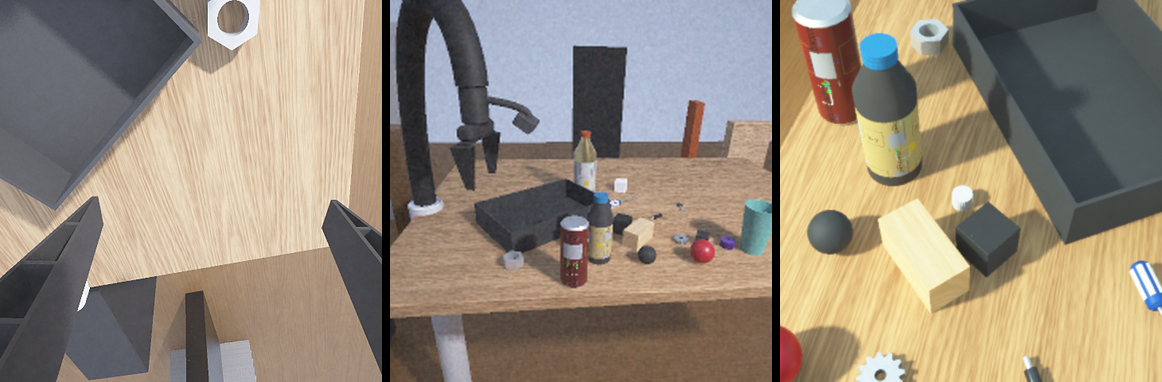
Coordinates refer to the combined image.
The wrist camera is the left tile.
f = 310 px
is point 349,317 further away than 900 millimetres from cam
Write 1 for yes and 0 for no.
1
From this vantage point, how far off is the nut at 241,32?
24.1 centimetres
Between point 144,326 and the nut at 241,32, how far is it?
138.1 centimetres
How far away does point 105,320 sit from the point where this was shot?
109.3 centimetres
